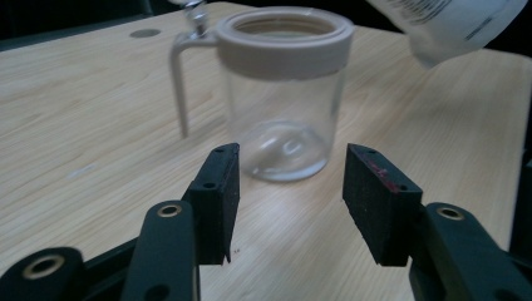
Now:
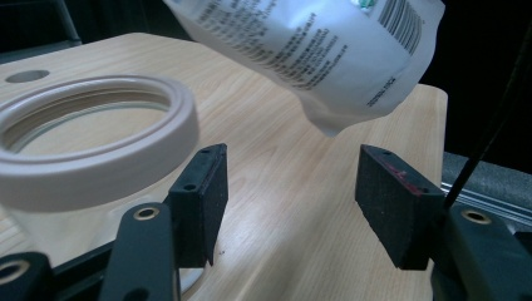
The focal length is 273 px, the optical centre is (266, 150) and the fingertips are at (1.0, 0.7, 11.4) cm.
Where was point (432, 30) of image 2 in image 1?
out of view
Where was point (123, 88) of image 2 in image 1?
[296, 19]
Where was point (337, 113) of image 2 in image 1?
[439, 46]
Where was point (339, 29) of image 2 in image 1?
out of view
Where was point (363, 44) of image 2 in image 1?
out of view
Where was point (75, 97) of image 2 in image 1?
[259, 22]
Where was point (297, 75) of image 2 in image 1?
[419, 11]
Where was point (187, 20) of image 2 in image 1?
out of view
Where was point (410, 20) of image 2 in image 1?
out of view
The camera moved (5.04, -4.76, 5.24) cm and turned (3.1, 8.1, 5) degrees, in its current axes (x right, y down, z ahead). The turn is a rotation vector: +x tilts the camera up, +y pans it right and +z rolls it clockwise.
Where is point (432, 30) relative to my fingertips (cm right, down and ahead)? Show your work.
Same point in image 1: out of view, so can't triangulate
Estimated depth ~ 14.5 cm
Right of the camera ~ 8.9 cm
Down from the camera ~ -6.5 cm
Offset = (right, down, depth) - fingertips = (8.9, -6.5, 14.5) - (1.0, 0.7, 11.4) = (7.9, -7.2, 3.1) cm
If I closed now, would that point be between the fingertips? no
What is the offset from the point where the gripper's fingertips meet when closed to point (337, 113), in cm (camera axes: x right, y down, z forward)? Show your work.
Same point in image 1: (439, 46)
Lens distortion: small
Without the rotation = (439, 46) rotated by (-3.1, -8.1, -5) degrees = (378, 58)
Parallax in y = 58 - 113 = -55 px
Pixels from centre = 58 - 150 = -92 px
Depth = (focal length * move down - pixels from centre * move ahead) / parallax = (273 * (-4.76) - (-92) * 5.24) / (-55) = (-1299.48 - (-482.08)) / (-55) = -817.4 / (-55) = 14.9 cm
Right of the camera = (x - centre x) * depth / focal length = (337 - 266) * 14.9 / 273 = 3.9 cm
Down from the camera = (y - centre y) * depth / focal length = (113 - 150) * 14.9 / 273 = -2.0 cm
Offset = (right, down, depth) - fingertips = (3.9, -2.0, 14.9) - (1.0, 0.7, 11.4) = (2.9, -2.7, 3.5) cm
If I closed now, would that point be between the fingertips? no
